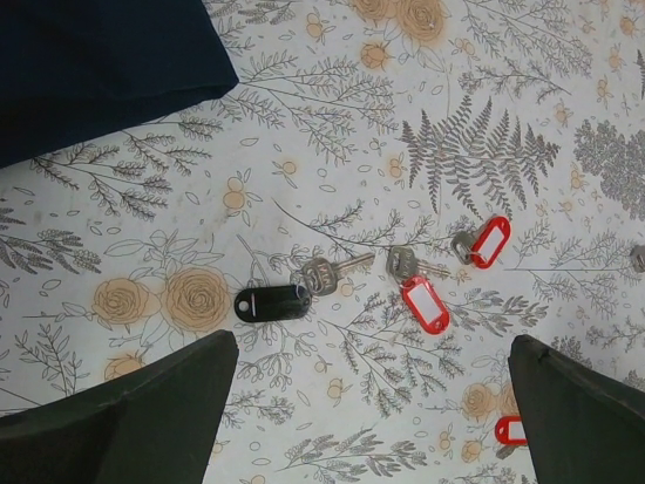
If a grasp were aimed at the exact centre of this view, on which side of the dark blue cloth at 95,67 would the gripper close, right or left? Right
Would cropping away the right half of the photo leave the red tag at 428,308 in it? No
